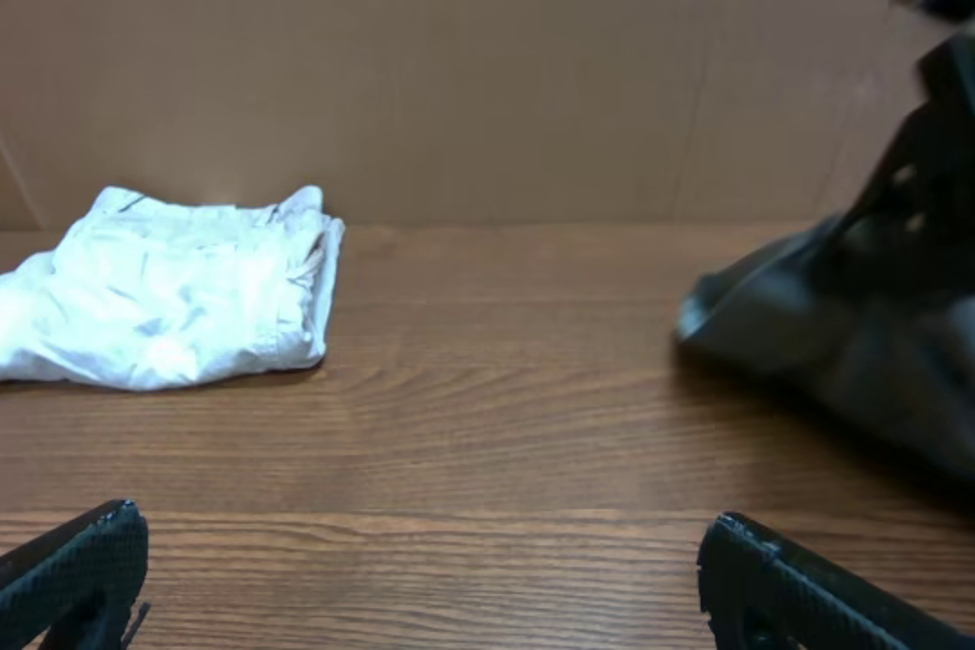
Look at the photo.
**Question:** How far left or right should I steer the arm to line up with the grey fabric at (889, 358)?
a. 21.9 centimetres to the left
b. 21.9 centimetres to the right
**Answer:** b. 21.9 centimetres to the right

**Question:** The grey fabric at (889, 358): how far in front of the fingers, along the direction the hand points?
a. 17.0 centimetres
b. 30.5 centimetres
**Answer:** a. 17.0 centimetres

